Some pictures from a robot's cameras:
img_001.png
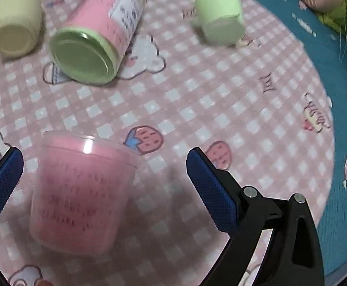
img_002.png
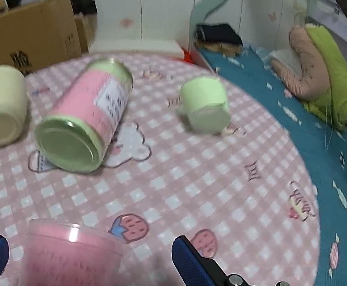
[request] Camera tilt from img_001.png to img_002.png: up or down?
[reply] up
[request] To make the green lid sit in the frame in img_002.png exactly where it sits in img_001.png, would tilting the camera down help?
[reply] yes
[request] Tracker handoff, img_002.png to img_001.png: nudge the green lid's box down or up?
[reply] up
